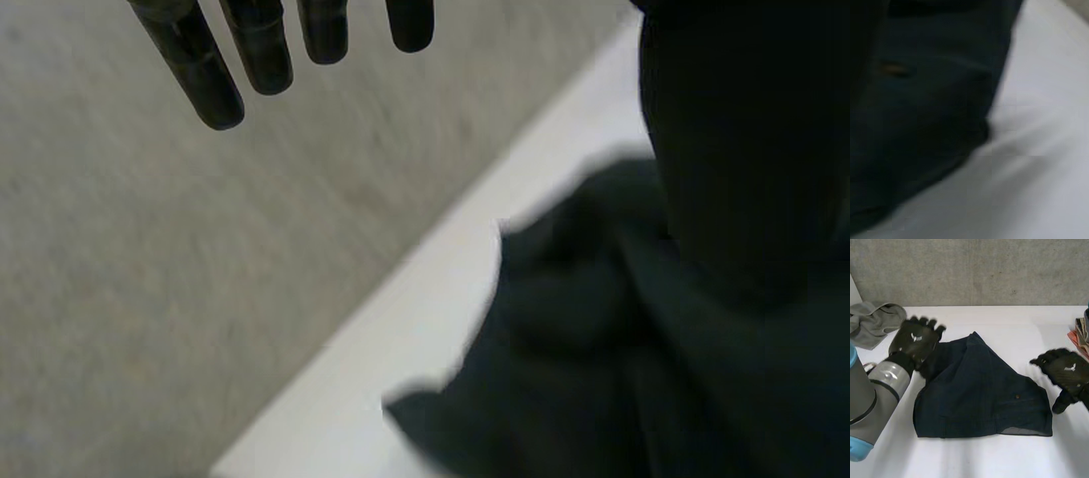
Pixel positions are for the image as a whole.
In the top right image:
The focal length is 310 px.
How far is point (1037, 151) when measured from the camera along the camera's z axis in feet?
0.950

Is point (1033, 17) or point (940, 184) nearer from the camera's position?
point (940, 184)

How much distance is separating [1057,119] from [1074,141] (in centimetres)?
3.1

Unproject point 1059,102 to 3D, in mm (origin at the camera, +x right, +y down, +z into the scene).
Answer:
(111, -21, 368)

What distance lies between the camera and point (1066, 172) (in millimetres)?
288

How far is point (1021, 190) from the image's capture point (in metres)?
0.250

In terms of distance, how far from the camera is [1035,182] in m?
0.262

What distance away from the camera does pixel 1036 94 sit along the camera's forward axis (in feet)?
1.165

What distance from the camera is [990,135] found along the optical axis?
0.909 feet

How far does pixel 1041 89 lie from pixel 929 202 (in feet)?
0.702

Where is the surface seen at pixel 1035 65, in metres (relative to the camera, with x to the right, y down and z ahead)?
(0.089, -0.072, 0.403)

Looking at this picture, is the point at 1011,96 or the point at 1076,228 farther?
the point at 1011,96

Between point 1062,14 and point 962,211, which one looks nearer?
point 962,211

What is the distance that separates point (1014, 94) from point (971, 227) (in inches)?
6.51

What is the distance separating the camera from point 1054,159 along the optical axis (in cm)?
29.3

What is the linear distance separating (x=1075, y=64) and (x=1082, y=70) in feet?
0.047

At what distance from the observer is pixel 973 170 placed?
243 millimetres
